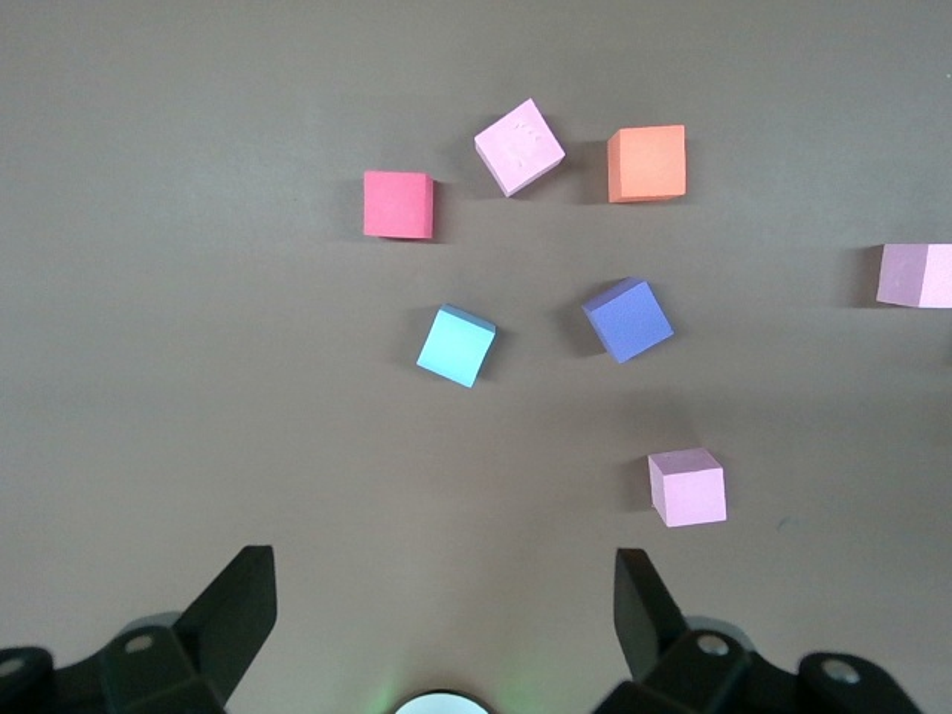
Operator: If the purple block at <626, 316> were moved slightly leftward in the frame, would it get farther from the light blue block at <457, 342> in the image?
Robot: No
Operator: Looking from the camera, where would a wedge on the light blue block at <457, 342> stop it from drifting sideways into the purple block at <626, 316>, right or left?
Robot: Right
